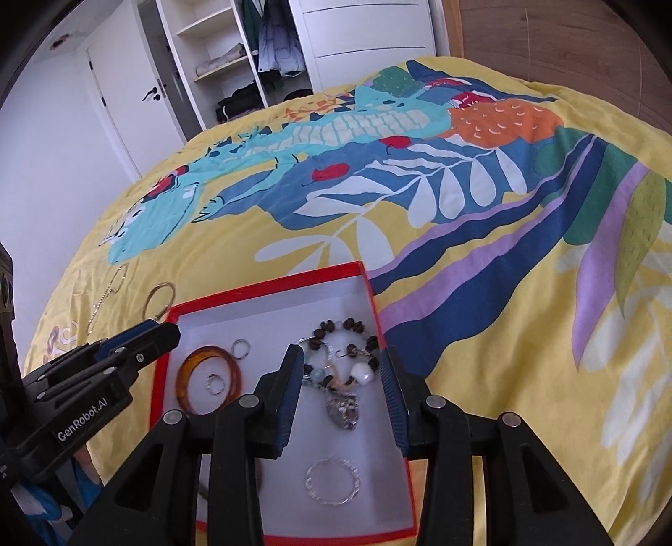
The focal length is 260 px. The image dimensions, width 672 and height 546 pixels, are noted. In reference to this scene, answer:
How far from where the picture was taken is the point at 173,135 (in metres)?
1.32

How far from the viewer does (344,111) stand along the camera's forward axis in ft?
1.99

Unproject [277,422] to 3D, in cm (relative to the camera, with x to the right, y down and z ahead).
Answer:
(-2.0, 4.2, 7.1)

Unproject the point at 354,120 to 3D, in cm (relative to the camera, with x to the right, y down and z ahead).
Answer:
(3.0, -40.0, 53.1)

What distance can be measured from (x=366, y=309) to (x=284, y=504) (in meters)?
0.17

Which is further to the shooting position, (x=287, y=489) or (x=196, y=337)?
(x=196, y=337)

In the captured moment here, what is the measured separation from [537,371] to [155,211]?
0.74 meters

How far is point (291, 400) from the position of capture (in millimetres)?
88

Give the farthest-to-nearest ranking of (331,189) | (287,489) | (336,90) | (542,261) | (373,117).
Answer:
(336,90), (373,117), (331,189), (542,261), (287,489)

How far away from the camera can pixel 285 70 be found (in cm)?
101.2

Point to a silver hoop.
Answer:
(334, 483)

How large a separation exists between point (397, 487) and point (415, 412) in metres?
0.11

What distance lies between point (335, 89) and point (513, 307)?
1.07 metres

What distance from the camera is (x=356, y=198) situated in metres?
0.32

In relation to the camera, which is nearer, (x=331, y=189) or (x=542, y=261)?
(x=542, y=261)

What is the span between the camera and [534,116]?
0.885ft

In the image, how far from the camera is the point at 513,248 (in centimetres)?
20.9

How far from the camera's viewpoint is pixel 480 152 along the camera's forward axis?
1.080 ft

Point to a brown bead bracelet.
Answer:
[349, 332]
